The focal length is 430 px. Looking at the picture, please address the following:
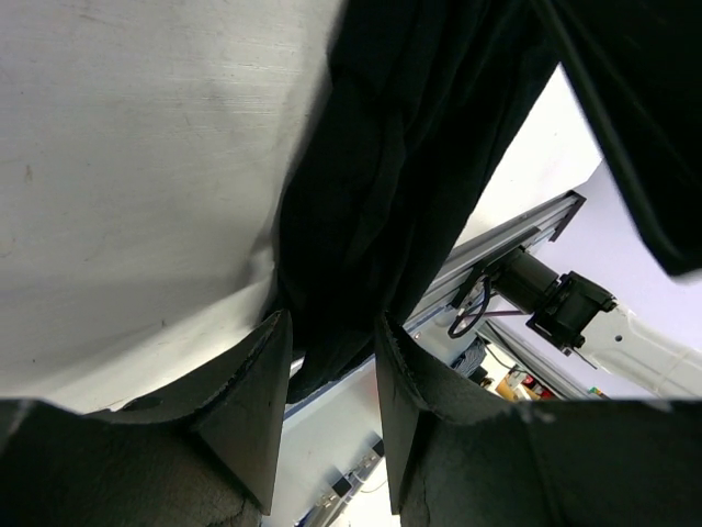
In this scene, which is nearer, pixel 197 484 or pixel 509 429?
pixel 509 429

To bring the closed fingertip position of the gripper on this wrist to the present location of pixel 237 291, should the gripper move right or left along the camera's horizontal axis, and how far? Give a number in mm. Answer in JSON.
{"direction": "left", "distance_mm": 35}

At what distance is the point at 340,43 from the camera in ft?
0.375

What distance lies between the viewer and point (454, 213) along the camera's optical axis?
15.3 centimetres

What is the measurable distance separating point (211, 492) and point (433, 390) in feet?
0.135

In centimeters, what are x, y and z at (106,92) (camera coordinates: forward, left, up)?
(8.1, 4.6, 3.3)

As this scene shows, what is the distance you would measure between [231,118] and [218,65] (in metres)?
0.014

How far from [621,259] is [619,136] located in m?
0.784

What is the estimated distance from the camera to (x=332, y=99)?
0.123m

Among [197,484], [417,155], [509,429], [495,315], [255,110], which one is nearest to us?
[509,429]

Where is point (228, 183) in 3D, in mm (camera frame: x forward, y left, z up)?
(119, 33, 23)

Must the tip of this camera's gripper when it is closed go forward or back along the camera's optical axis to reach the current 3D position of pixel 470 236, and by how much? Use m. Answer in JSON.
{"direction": "forward", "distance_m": 0.211}

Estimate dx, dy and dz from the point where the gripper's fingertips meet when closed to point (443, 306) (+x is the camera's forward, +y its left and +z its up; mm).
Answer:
(316, -107, -24)

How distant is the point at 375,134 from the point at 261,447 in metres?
0.087

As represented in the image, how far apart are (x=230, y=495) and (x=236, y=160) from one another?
0.264 ft

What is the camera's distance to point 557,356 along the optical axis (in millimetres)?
766

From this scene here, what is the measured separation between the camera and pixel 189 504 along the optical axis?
61 mm

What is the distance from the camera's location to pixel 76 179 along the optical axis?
0.087 meters

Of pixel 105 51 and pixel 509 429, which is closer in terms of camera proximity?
pixel 509 429

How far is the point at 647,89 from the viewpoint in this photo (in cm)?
6.9

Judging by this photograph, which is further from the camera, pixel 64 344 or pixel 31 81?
pixel 64 344

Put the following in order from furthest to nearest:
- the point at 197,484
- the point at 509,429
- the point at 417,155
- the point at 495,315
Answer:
the point at 495,315, the point at 417,155, the point at 197,484, the point at 509,429

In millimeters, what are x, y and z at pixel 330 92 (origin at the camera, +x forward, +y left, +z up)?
(125, 5, 51)

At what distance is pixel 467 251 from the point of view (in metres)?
0.394

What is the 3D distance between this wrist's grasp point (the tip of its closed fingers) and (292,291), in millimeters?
23

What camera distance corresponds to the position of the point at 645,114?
69 millimetres

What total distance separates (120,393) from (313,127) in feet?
0.351
